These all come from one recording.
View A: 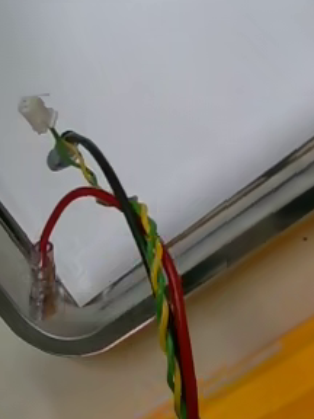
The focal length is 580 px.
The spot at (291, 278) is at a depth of 29 centimeters.
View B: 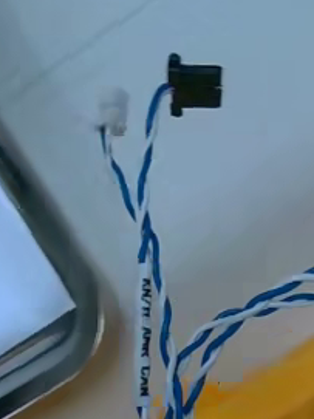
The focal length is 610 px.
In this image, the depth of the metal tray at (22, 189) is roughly 31 centimeters.
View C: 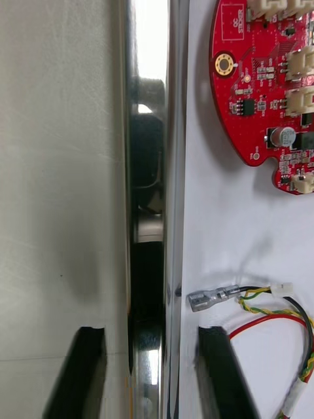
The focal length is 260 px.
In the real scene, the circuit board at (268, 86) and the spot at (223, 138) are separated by 2 centimeters, point to point.
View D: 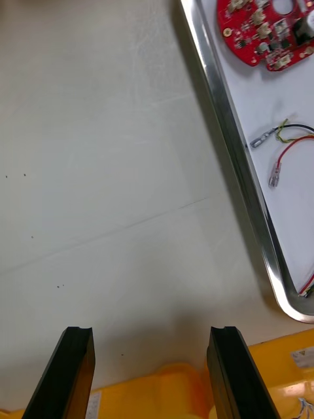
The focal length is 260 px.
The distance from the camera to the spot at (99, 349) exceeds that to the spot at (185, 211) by 4 centimeters.
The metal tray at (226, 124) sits 22 centimeters from the camera.
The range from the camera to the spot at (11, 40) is 22 centimeters.
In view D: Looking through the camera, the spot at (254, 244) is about 26 centimeters away.
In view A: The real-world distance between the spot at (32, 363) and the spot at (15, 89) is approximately 15 centimeters.
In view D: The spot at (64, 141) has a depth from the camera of 24 centimeters.
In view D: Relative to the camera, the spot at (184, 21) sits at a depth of 22 centimeters.
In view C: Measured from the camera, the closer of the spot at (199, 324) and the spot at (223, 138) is the spot at (223, 138).
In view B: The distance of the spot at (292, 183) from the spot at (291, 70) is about 5 centimeters.
